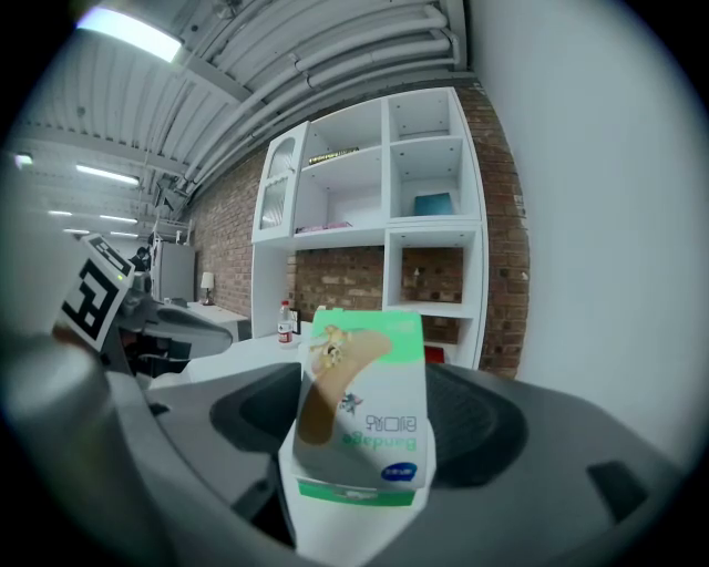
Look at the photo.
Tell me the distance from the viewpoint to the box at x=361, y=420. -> 0.067m
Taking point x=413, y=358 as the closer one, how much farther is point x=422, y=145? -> 0.386m
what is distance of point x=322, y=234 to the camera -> 0.612m
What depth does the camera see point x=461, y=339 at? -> 0.534m
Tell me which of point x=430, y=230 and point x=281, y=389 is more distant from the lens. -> point x=430, y=230
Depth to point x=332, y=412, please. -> 0.070m
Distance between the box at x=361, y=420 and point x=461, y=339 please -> 0.611m
